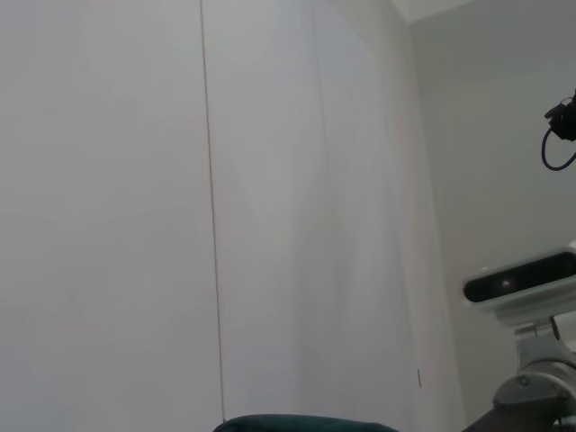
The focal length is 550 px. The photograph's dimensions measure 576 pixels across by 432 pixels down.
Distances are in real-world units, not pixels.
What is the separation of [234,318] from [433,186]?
1.165m

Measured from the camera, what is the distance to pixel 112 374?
536 mm

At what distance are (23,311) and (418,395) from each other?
0.997 metres

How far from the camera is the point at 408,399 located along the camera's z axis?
1191mm

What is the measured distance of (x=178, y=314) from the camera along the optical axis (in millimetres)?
628

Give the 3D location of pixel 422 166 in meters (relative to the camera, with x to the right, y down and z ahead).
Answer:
(0.421, -0.158, 1.648)

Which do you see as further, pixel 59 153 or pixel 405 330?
pixel 405 330

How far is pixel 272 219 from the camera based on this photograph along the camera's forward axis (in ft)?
2.762

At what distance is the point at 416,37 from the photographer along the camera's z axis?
1.834 m

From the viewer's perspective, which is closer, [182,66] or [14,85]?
[14,85]

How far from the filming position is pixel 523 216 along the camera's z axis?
5.182ft

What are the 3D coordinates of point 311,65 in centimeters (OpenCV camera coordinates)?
(5.8, -30.0, 107.4)

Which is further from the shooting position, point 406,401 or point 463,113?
point 463,113

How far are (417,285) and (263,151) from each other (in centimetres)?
70.9

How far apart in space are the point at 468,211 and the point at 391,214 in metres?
0.452

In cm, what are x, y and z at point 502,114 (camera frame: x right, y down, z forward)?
(65.8, -31.1, 165.1)

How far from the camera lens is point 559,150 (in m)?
1.556

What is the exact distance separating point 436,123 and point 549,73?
1.123 ft

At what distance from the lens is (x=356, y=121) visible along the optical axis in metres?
1.236

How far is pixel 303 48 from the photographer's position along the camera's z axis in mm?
1055

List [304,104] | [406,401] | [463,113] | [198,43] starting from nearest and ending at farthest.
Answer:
1. [198,43]
2. [304,104]
3. [406,401]
4. [463,113]

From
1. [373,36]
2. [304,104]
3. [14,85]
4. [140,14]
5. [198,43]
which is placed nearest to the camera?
[14,85]

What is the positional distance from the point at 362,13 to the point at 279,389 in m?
1.008
